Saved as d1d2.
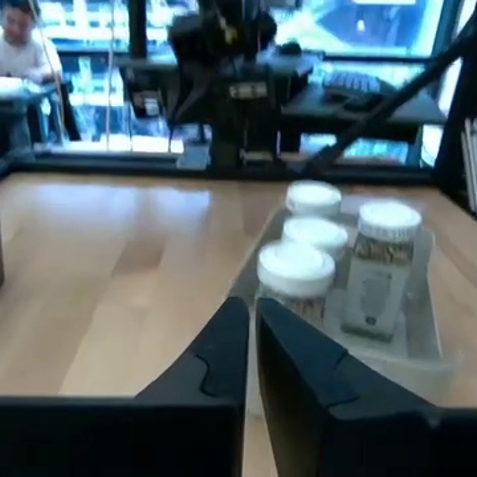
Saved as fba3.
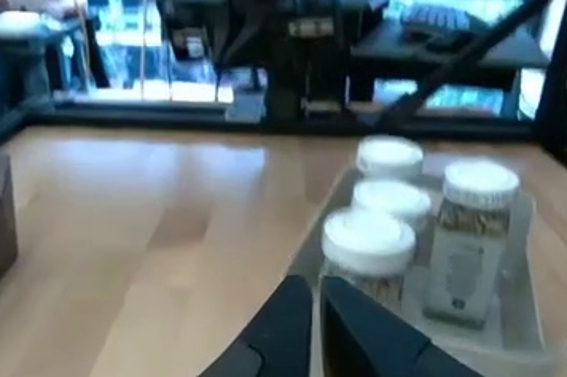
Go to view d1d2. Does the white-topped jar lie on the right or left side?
right
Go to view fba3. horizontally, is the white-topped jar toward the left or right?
right
